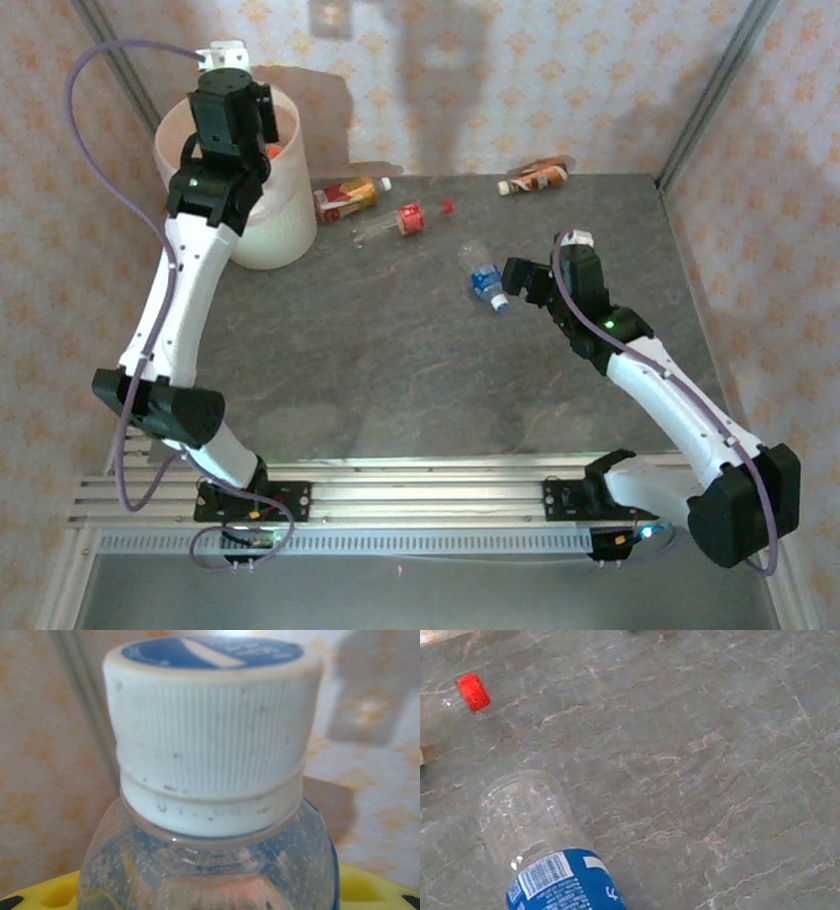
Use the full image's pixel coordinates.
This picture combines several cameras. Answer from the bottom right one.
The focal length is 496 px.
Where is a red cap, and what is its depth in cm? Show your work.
Pixel: (476, 692)
Endpoints: (464, 676), (483, 707)
Size in the image = sqrt((483 - 464)^2 + (707 - 676)^2) = 36 px
Actual size ≈ 3.0 cm
Distance = focal length * actual size / size in the image = 496 * 3.0 / 36 = 41.3 cm
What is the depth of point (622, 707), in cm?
41.2
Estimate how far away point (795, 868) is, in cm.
30.8
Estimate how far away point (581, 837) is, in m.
0.312
